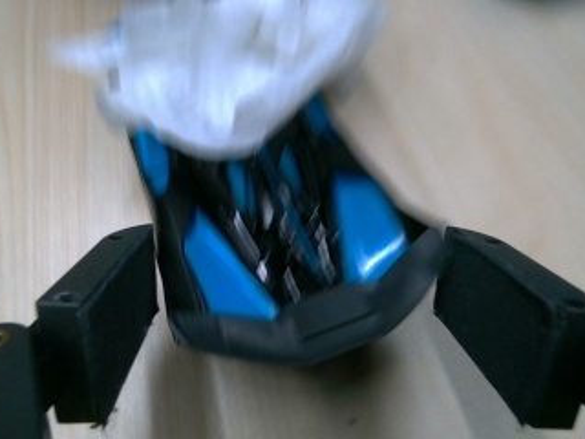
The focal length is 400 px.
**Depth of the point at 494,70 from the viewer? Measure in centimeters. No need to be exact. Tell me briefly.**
Roughly 18cm.

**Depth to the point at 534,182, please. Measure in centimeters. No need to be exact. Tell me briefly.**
About 15cm from the camera.

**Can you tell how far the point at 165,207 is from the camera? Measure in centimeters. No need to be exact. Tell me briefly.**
Approximately 9cm.

